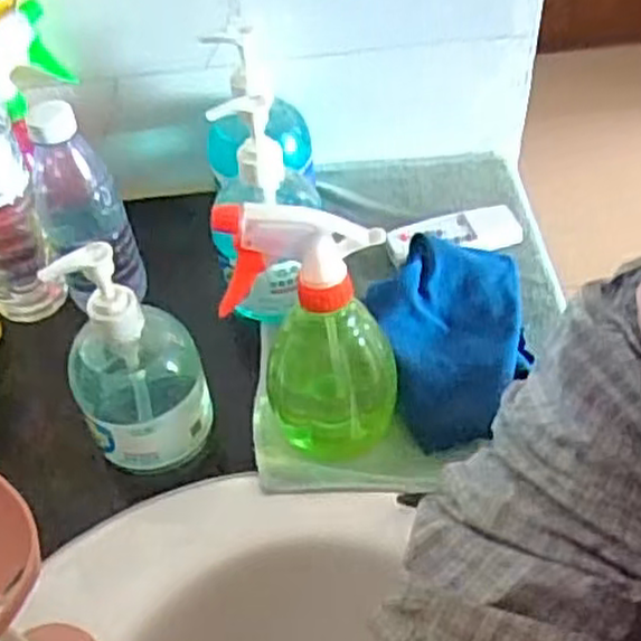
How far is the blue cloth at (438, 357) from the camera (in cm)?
57.0
